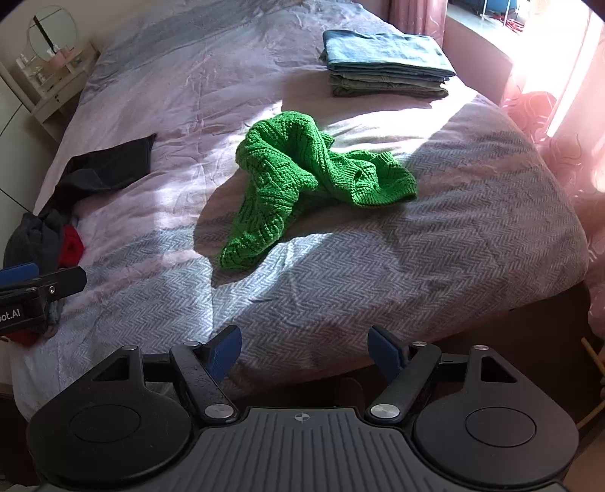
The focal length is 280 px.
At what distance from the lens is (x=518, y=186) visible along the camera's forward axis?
1.338 ft

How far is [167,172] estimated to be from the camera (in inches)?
23.13

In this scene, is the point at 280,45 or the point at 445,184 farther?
the point at 280,45

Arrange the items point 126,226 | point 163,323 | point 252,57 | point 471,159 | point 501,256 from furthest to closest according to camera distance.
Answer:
point 252,57 > point 126,226 > point 471,159 > point 163,323 > point 501,256

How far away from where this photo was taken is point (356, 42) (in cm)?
57.3

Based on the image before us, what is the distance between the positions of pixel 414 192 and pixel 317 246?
0.177 metres

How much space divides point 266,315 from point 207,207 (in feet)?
0.877

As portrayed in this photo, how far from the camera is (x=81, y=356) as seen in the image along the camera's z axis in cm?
40.6

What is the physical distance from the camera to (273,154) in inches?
15.80

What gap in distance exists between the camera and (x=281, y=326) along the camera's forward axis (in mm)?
363

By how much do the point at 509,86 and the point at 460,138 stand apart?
2.665ft

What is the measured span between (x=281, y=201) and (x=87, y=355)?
472 millimetres

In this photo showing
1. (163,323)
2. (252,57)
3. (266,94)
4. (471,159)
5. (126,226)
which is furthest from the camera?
(252,57)

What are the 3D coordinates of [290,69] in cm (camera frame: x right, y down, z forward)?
(-3.4, -57.3, 70.4)

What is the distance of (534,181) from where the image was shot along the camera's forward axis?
16.02 inches

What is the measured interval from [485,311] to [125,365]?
1.378ft

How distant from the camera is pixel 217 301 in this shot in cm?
41.4

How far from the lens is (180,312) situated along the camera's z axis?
40.2 cm

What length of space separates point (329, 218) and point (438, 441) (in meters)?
0.432

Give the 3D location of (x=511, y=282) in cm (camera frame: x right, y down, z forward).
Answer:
(30.8, 3.1, 32.9)

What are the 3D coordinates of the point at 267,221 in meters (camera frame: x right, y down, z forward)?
(-0.048, -0.055, 0.390)

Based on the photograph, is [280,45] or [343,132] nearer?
[343,132]
